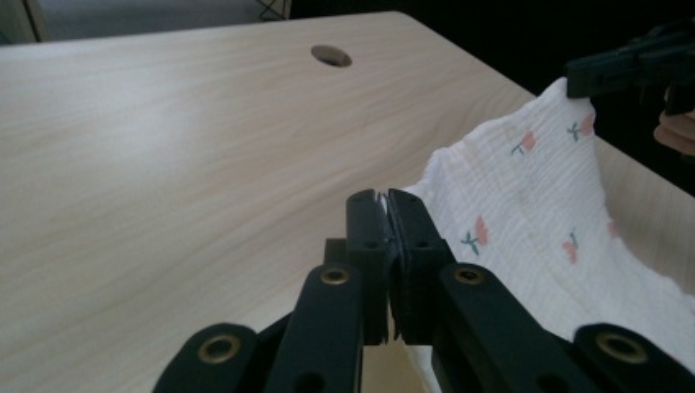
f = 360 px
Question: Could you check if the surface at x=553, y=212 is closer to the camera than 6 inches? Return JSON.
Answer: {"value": false}

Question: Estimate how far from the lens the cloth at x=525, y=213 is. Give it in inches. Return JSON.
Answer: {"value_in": 9.9}

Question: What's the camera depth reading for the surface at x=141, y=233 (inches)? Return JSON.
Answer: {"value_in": 7.8}

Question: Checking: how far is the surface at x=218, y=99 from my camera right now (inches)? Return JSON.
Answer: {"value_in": 11.8}

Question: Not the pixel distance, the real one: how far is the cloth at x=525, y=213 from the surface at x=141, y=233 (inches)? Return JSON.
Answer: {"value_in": 9.8}

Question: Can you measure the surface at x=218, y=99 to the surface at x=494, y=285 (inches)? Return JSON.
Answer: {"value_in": 11.3}

